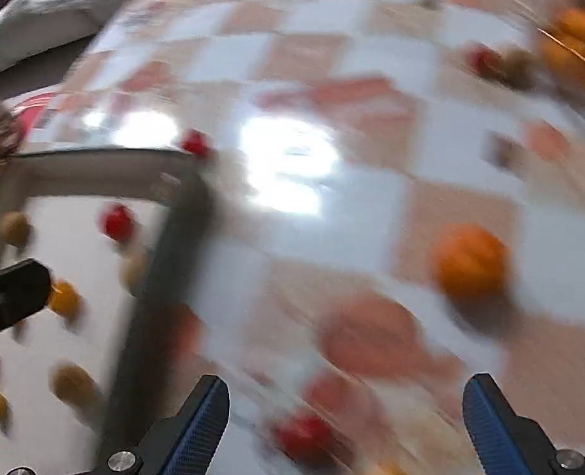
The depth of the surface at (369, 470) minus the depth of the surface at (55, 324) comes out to -0.074 metres.
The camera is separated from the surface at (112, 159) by 0.246 metres.
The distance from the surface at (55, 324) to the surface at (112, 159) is 0.117 metres.
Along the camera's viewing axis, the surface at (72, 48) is 1.526 metres out.
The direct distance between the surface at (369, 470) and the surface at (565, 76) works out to 0.267 metres.
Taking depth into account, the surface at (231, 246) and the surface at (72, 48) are 1.918 metres apart.
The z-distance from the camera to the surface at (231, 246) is 0.221 metres.
